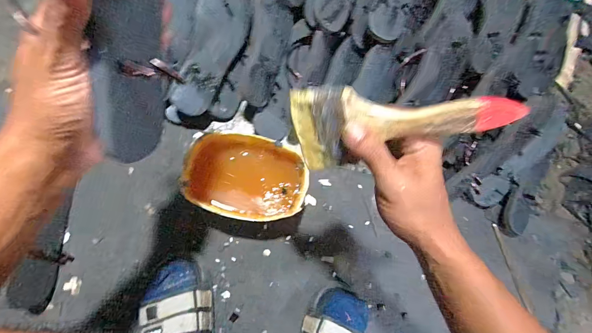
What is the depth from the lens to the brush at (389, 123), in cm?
22.1
